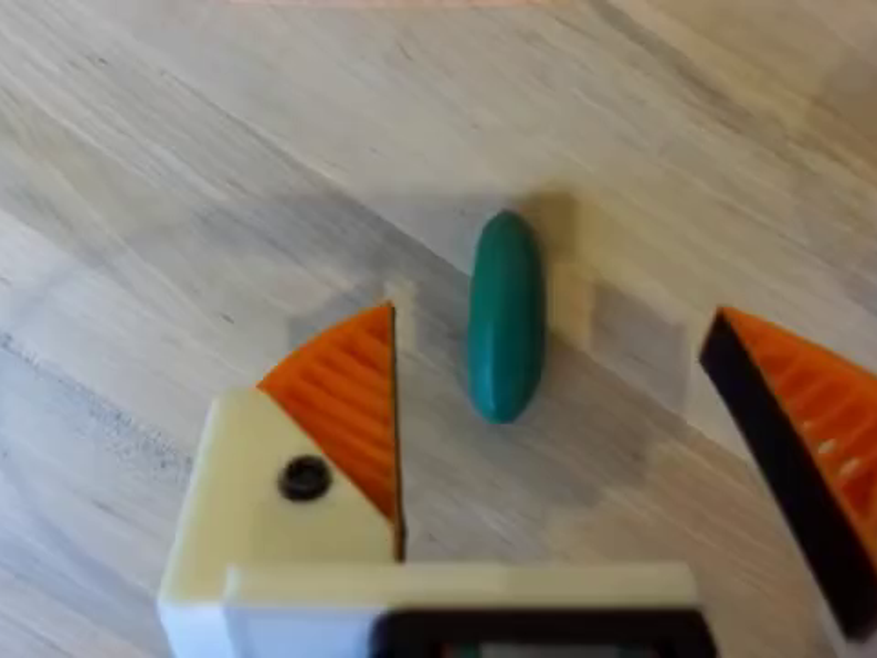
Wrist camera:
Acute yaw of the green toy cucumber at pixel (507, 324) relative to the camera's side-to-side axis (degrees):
89
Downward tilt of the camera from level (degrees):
83
